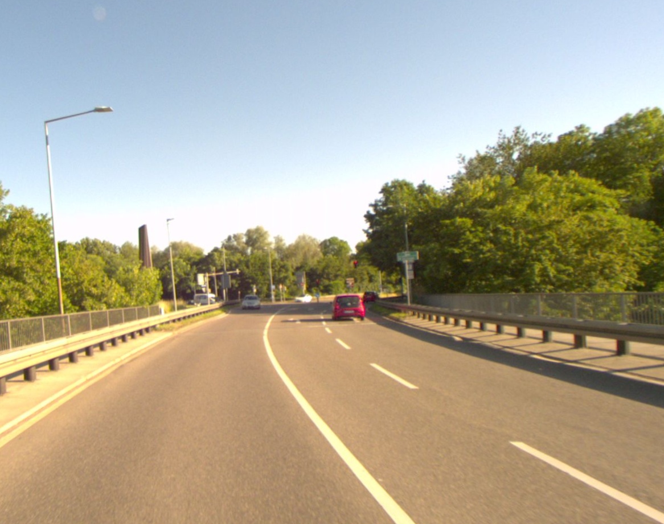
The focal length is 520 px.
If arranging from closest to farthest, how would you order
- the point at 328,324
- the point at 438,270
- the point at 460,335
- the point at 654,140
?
the point at 460,335
the point at 328,324
the point at 438,270
the point at 654,140

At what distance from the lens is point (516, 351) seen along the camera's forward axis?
1366cm

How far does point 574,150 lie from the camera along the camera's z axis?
58.0 m

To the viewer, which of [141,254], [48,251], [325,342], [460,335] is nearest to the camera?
[325,342]

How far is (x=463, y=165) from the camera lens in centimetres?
6270

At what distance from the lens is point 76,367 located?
10.6m

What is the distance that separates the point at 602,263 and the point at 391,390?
3073 centimetres

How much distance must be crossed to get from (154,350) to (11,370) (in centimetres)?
827

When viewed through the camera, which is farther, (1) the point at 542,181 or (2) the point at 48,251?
(1) the point at 542,181

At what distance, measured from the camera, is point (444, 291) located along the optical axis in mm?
34252

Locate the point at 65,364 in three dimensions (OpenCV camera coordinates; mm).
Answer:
(-6381, 2446, 11158)

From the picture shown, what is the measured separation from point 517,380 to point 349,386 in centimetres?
277

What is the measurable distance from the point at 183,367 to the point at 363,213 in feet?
173

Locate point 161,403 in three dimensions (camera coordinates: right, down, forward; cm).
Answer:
(-270, 222, 765)

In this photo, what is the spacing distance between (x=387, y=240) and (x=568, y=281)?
51.5 ft

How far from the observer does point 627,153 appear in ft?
197

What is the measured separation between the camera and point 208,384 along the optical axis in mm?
9260

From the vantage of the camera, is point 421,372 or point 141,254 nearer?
point 421,372

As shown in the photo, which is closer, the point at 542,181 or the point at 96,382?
the point at 96,382

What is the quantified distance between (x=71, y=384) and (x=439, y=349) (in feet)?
30.3

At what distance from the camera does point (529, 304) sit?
72.0 feet

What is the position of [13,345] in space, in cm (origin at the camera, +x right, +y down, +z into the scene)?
(-905, 232, 1290)

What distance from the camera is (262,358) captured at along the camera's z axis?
483 inches
